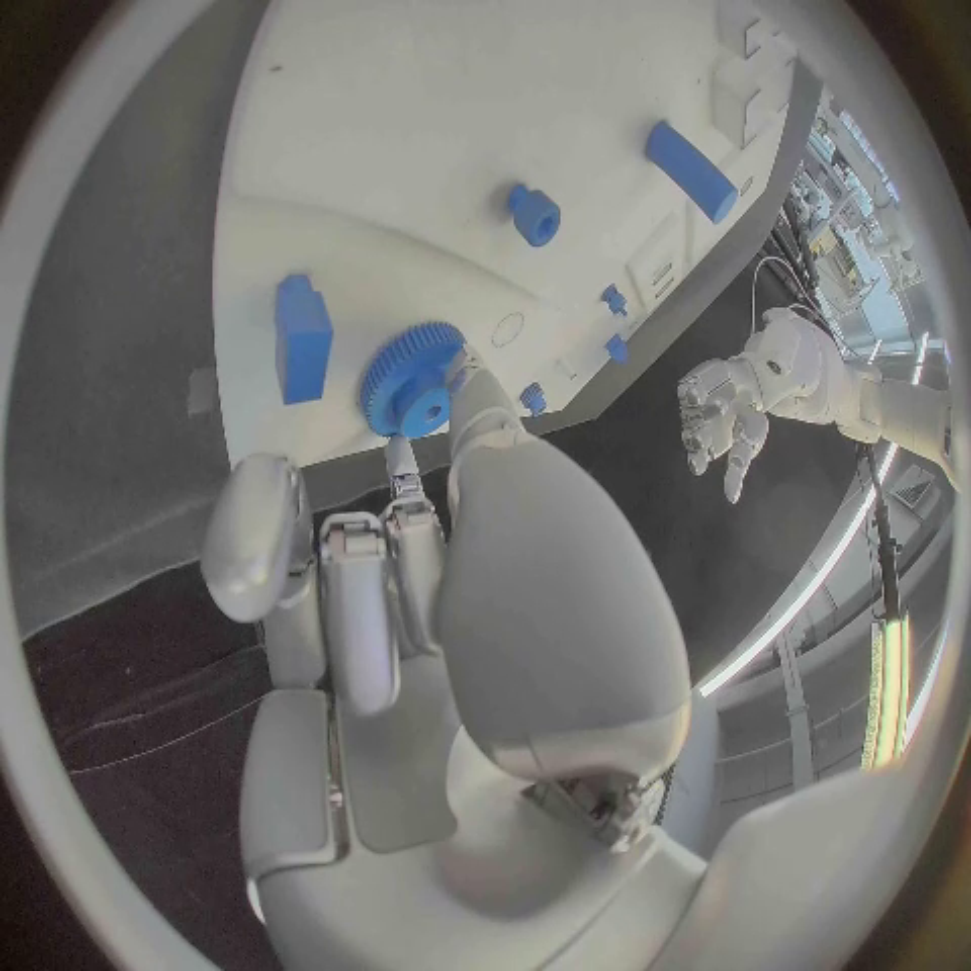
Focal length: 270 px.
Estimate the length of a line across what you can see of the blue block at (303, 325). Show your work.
Actual size ≈ 3.2 cm
Endpoints: (300, 273), (308, 400)
Size in the image = √((308 − 300)² + (400 − 273)²) = 127 px
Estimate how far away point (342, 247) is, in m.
0.065
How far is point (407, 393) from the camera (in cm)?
11.6
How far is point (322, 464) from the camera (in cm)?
14.8
